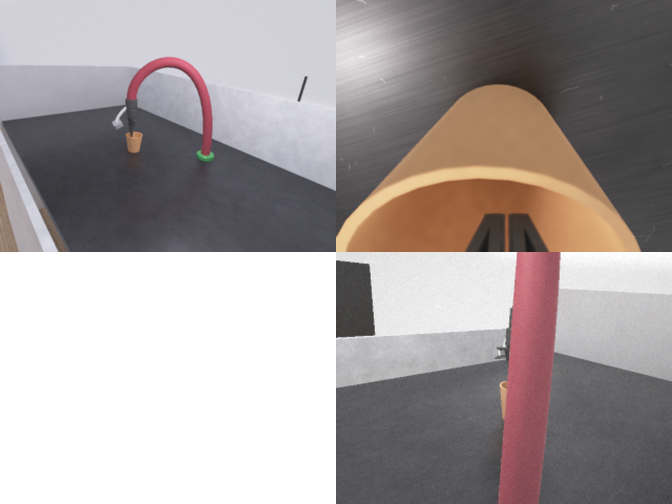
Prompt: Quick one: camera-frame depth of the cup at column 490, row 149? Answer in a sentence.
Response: The distance from the camera to the cup at column 490, row 149 comes out to 7.1 centimeters.

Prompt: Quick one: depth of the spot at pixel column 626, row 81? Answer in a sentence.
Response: The distance from the camera to the spot at pixel column 626, row 81 comes out to 14.4 centimeters.

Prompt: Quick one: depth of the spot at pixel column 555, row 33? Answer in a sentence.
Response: The distance from the camera to the spot at pixel column 555, row 33 comes out to 13.5 centimeters.

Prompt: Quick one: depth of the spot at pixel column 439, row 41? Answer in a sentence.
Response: The distance from the camera to the spot at pixel column 439, row 41 comes out to 13.7 centimeters.

